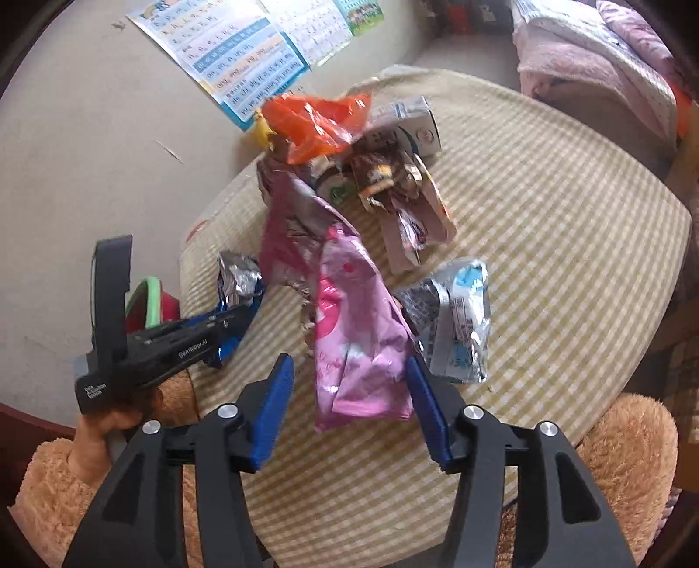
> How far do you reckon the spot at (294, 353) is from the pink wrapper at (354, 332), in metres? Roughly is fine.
About 0.11 m apart.
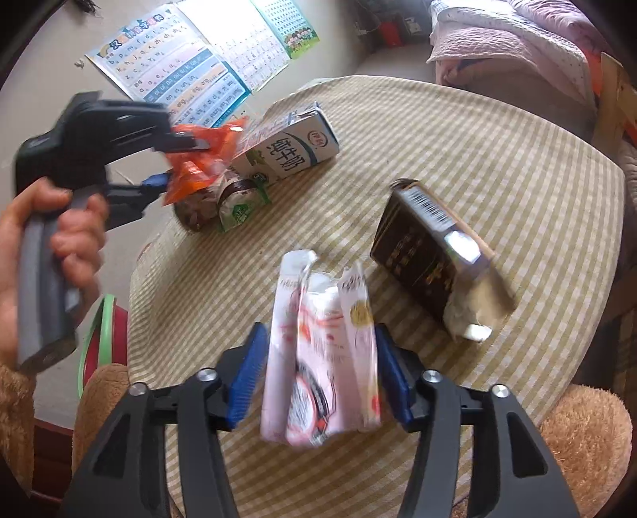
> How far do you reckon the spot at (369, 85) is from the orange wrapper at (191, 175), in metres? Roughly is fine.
About 0.27 m apart.
